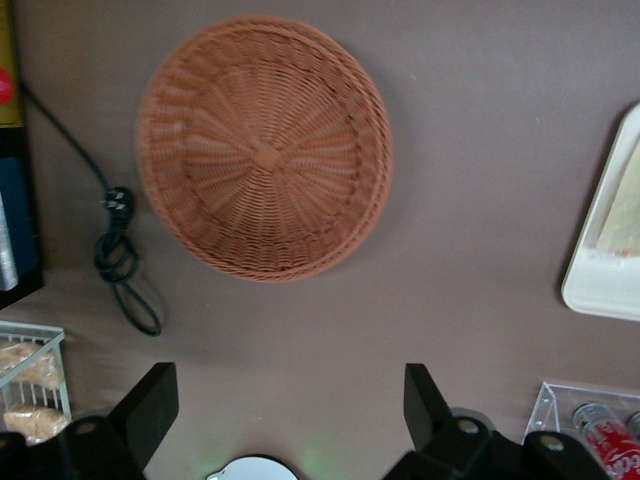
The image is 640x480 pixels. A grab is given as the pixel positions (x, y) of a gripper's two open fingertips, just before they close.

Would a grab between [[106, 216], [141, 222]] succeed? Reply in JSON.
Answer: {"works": true}

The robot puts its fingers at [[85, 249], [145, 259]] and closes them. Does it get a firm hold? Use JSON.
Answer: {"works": true}

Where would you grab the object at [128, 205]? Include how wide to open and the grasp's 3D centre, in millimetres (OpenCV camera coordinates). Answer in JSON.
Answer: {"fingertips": [[94, 232], [136, 239]], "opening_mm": 61, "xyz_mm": [-289, -13, 538]}

